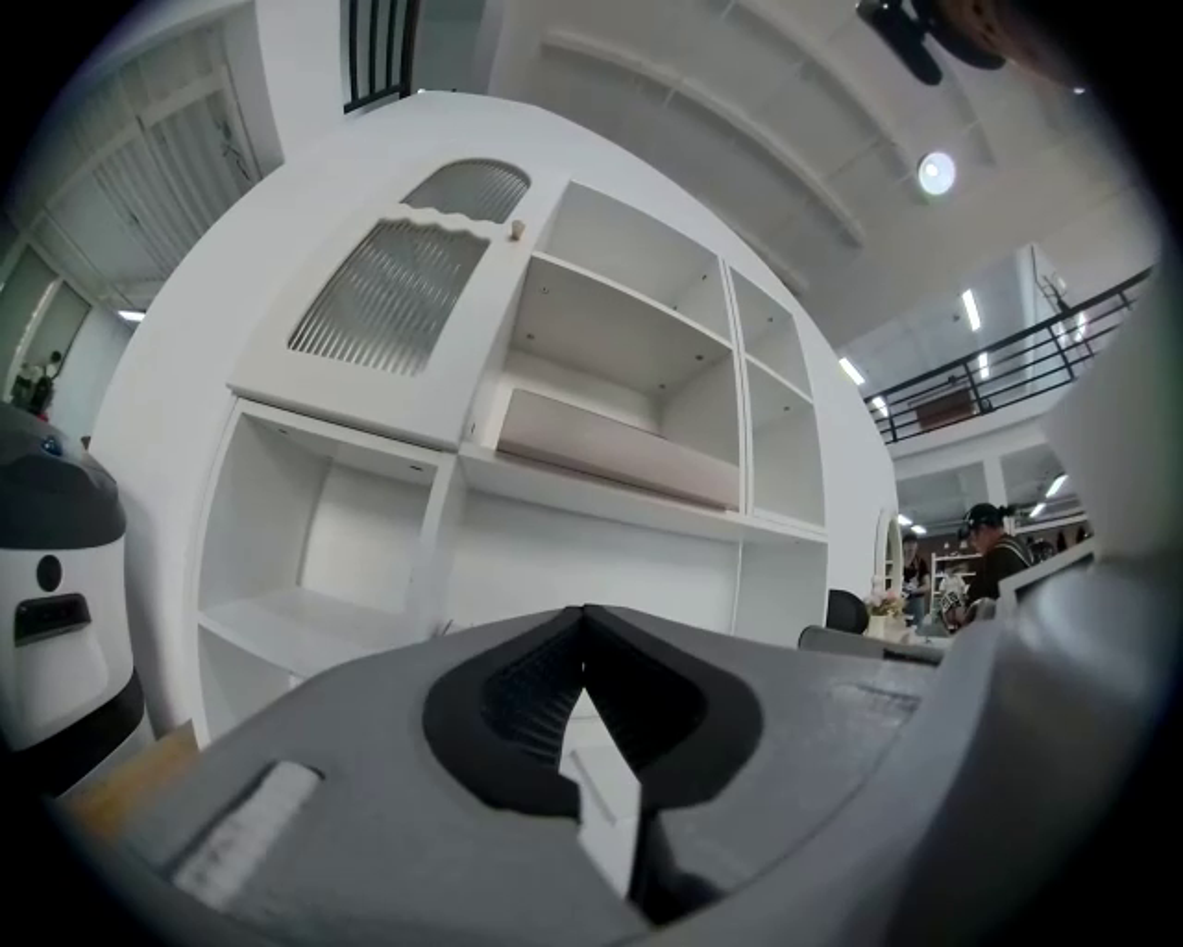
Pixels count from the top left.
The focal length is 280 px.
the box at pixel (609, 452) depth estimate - 29.8cm
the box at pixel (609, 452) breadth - 6.5cm
